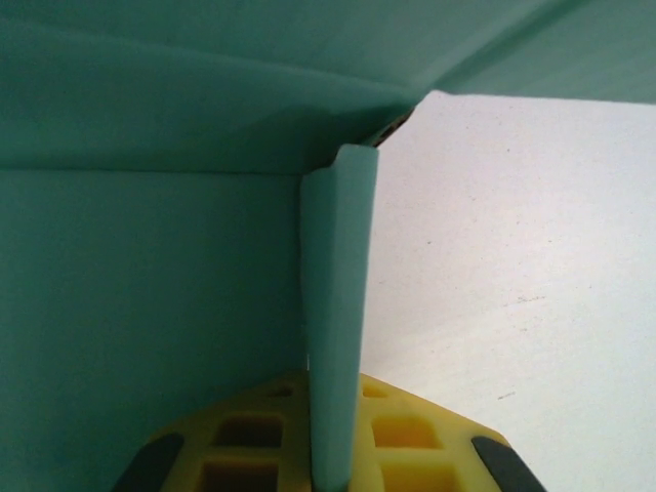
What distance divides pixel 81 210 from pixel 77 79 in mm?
23

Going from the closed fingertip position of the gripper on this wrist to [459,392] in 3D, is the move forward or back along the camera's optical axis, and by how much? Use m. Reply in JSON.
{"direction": "forward", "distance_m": 0.025}

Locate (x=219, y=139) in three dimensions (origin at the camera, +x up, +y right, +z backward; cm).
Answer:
(2.1, -2.2, -7.9)

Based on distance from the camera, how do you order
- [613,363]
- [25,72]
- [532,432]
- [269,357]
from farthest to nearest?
1. [613,363]
2. [532,432]
3. [269,357]
4. [25,72]

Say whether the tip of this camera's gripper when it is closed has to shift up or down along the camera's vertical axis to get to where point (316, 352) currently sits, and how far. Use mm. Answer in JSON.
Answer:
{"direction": "up", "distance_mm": 20}

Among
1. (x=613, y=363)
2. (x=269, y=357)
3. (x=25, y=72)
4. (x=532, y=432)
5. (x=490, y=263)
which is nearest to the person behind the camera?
(x=25, y=72)

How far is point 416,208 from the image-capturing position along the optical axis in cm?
10.3

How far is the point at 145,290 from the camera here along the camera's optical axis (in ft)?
0.26

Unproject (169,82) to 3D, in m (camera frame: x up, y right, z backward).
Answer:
(0.029, -0.029, -0.072)

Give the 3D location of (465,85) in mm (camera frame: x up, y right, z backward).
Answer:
(42, 35, -103)

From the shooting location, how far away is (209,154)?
3.14 inches

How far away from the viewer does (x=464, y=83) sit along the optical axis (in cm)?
10.3

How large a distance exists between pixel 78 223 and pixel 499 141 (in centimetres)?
10.8

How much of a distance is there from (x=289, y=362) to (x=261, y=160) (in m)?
0.05

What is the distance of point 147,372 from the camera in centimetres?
8.2

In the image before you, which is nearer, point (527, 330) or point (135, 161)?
point (135, 161)

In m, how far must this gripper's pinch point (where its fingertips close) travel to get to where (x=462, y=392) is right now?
0.05

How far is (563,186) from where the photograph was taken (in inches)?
5.22

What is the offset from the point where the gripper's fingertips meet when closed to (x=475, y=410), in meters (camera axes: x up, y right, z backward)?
(-0.015, 0.044, -0.029)

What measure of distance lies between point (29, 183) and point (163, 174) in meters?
0.02

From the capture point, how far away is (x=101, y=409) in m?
0.08

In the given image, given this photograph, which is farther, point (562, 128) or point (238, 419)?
point (562, 128)

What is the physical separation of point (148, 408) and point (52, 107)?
6.0 centimetres

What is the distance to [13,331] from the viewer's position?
0.238 feet

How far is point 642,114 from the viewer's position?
151mm

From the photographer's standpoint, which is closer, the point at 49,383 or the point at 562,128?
the point at 49,383

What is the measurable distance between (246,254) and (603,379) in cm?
15.6
